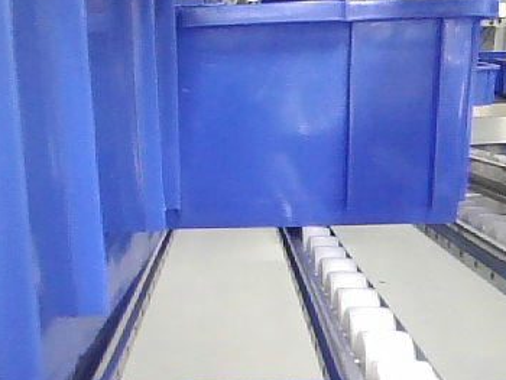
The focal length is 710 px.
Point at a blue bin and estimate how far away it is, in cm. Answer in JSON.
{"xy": [288, 143], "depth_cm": 56.8}
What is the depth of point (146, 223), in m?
0.49
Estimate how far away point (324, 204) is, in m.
0.58
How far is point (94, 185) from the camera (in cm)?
24.9
